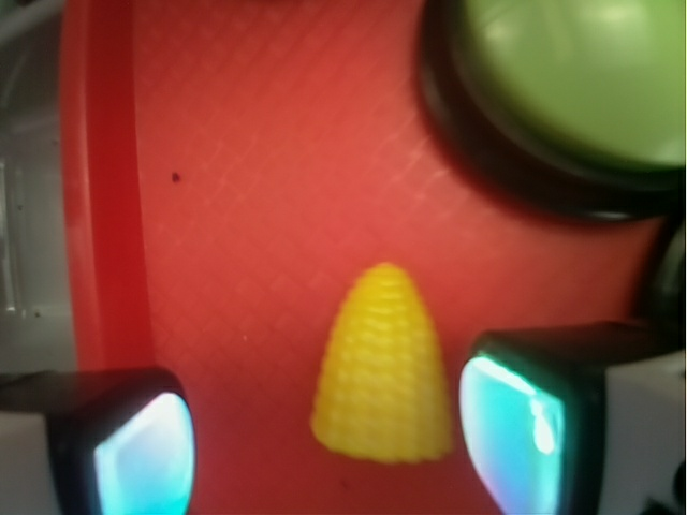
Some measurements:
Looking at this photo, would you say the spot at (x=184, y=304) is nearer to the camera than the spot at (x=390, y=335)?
nope
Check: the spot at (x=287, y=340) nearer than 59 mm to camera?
nope
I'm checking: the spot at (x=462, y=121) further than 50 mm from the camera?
yep
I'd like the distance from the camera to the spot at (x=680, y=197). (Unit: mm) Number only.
72
